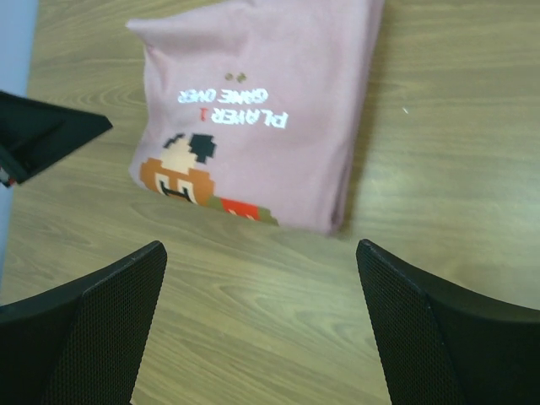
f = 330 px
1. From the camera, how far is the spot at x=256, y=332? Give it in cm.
around 32.4 centimetres
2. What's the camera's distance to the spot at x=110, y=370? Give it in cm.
around 9.9 centimetres
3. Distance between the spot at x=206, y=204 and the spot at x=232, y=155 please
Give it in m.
around 0.061 metres
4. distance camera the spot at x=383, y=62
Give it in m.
around 0.275 metres
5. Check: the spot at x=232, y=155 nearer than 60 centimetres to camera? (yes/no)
yes
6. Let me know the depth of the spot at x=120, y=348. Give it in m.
around 0.105 metres
